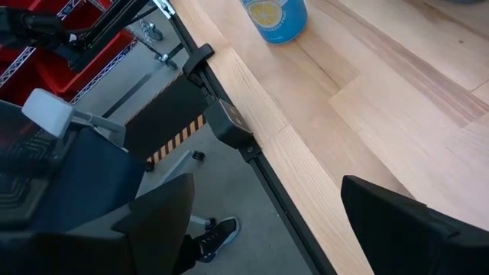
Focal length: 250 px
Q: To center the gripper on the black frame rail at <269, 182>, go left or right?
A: right
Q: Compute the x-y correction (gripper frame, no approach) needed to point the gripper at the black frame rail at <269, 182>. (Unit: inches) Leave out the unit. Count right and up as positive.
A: (0.7, -3.6)
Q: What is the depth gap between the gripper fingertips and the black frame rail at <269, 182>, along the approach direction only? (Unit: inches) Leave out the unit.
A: 6.0
